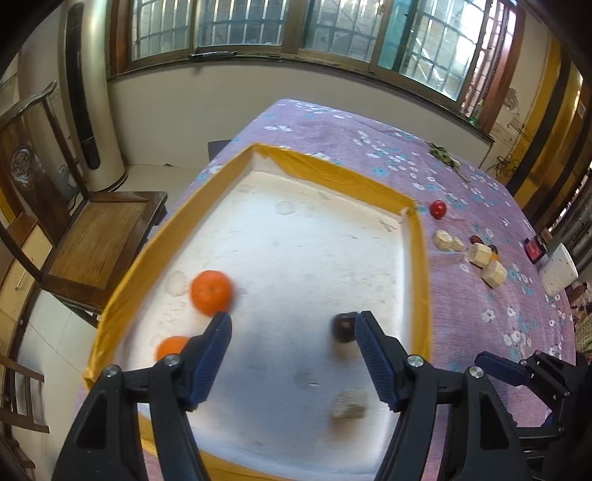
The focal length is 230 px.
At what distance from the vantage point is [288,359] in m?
0.162

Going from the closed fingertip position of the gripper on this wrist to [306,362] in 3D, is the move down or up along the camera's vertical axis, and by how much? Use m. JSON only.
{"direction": "down", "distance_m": 0.049}

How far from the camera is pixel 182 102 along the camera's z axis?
1106 mm

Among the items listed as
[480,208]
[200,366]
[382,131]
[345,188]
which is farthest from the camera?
[382,131]

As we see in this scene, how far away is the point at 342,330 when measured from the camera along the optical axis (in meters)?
0.166

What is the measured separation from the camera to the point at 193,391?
2.42 inches

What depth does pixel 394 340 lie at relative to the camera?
0.278 feet

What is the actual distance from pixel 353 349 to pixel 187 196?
0.251 m

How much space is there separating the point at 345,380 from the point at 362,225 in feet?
0.596

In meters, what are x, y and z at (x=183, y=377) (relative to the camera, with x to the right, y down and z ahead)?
(-0.038, 0.044, 0.065)

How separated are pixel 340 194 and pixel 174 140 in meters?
1.587

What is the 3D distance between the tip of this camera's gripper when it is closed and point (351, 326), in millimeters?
61

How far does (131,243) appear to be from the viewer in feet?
1.698

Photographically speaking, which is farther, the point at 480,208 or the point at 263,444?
the point at 480,208

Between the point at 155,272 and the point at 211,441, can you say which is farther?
the point at 155,272

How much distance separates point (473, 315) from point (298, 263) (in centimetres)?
23.4

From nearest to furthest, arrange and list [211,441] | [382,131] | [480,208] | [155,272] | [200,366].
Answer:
[200,366]
[211,441]
[155,272]
[480,208]
[382,131]

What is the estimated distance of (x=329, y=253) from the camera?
233mm

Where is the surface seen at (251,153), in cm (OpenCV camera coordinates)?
(-5.4, -13.2, 27.2)

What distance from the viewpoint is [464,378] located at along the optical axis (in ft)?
0.190

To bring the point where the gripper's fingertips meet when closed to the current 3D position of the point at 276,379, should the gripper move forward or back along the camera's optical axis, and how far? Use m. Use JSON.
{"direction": "forward", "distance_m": 0.020}

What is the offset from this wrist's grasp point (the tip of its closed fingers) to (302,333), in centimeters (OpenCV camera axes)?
(0.8, 2.9, 4.6)

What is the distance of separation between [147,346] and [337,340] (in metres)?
0.155

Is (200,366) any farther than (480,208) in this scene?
No

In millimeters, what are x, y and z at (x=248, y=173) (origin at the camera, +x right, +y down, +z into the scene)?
(-59, -109, 289)

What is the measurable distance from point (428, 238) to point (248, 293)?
25.5cm

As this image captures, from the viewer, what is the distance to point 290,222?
0.248 metres
